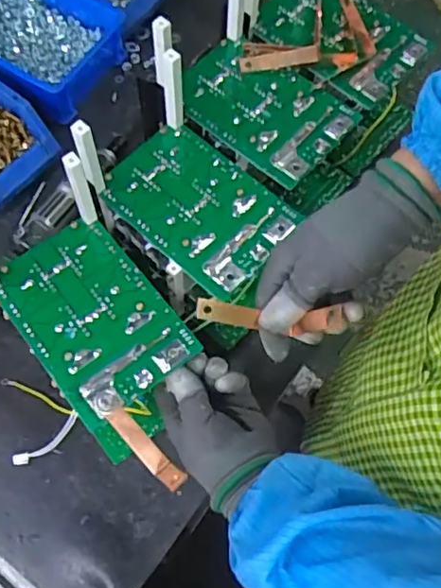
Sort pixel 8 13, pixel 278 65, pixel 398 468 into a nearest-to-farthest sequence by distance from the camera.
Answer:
1. pixel 398 468
2. pixel 278 65
3. pixel 8 13

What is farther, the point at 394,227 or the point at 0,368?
the point at 0,368

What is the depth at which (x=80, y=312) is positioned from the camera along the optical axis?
0.479 m

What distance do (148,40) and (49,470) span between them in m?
0.558

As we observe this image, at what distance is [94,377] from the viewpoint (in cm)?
45.5

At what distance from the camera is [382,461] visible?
47.4cm

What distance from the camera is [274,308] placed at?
1.380ft

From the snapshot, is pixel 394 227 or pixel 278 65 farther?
pixel 278 65

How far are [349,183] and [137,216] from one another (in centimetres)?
25.3

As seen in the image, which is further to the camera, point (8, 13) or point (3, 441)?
point (8, 13)

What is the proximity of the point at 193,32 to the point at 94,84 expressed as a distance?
0.151 meters

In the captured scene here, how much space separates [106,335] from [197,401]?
9.2cm

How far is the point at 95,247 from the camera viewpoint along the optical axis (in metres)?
0.505

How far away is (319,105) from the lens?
1.861ft

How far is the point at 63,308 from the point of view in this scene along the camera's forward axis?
1.570 ft

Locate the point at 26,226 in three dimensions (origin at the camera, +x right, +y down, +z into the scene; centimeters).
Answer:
(-21.0, -7.3, 61.7)

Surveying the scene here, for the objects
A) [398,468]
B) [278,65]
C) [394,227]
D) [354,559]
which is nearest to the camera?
[354,559]

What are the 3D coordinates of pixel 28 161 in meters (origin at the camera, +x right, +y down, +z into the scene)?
(-0.216, -0.149, 0.648)

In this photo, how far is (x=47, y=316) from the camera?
1.559 ft

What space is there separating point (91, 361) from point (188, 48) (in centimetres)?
48.6

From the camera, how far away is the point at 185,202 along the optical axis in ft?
1.721

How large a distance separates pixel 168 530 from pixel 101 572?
0.071m

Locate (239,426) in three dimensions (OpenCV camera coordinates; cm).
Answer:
(1.5, 10.6, 46.0)
